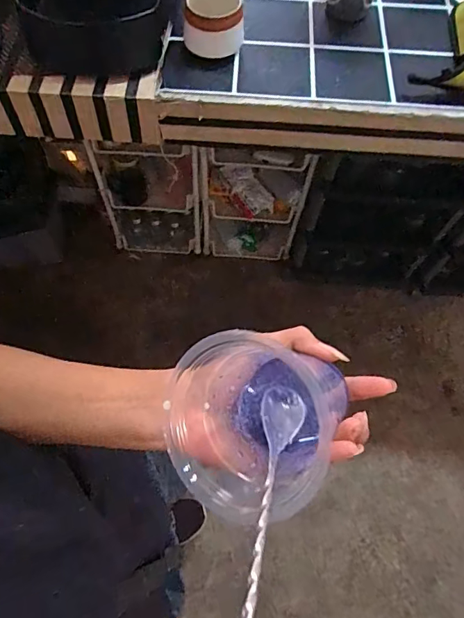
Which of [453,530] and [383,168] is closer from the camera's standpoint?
[383,168]

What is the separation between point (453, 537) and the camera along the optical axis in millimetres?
1247

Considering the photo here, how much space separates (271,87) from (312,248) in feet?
2.800

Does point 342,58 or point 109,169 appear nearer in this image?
point 342,58

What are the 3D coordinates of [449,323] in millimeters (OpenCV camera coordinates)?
(683, 37, 1452)

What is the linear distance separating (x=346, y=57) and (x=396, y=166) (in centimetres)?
54.9

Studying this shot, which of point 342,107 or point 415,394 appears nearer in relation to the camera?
point 342,107

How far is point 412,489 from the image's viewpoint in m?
1.297

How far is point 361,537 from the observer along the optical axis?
125.0cm

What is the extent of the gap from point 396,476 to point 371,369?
0.305 metres

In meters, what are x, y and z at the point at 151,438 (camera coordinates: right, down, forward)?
(-0.056, 0.088, 0.318)

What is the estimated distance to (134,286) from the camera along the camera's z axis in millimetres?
1545

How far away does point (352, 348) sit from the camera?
4.806 feet

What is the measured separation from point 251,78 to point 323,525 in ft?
3.739

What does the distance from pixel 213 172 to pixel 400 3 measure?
0.681 meters

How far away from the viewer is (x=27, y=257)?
4.671ft

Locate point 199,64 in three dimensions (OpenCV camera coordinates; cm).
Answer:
(-4.1, -31.5, 54.2)

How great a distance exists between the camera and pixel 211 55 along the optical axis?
540 millimetres

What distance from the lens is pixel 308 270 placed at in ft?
4.788

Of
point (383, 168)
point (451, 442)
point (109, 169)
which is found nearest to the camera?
point (383, 168)

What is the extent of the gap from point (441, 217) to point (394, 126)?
72.2cm

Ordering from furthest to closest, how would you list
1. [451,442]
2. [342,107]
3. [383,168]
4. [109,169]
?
1. [451,442]
2. [109,169]
3. [383,168]
4. [342,107]

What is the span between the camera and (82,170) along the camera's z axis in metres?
1.406
